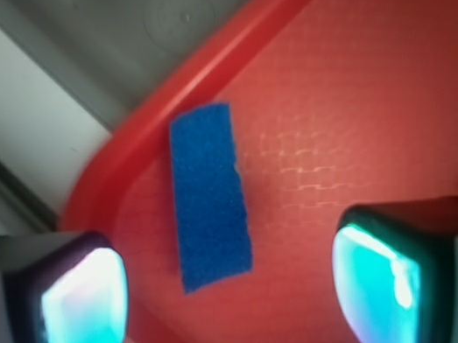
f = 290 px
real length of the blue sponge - 7.5 centimetres
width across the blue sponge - 2.9 centimetres
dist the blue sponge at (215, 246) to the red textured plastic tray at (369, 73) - 11.6 centimetres
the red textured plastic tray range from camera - 15.0 centimetres
